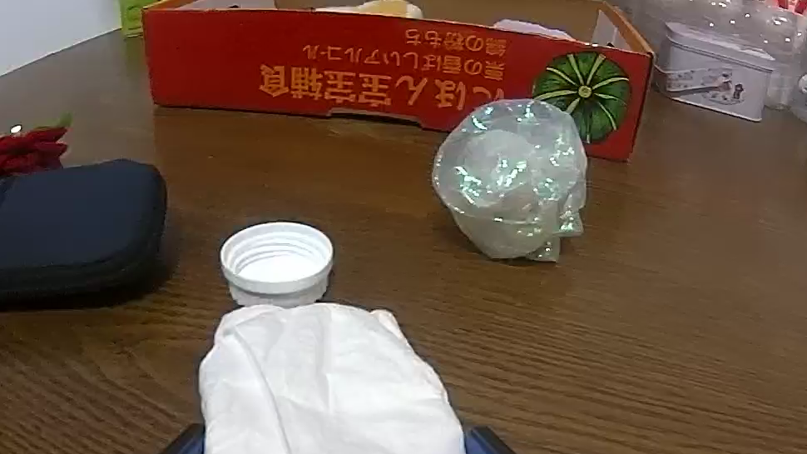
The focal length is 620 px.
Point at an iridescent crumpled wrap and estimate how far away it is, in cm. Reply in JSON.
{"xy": [511, 184], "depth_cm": 22.4}
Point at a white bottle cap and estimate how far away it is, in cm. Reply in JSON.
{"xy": [278, 263], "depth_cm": 21.9}
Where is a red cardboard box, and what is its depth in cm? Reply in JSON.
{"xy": [398, 84], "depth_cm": 36.0}
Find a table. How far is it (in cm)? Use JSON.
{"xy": [715, 359], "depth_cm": 20.4}
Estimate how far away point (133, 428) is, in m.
0.178
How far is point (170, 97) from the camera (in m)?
0.407
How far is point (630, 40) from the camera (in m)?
0.362
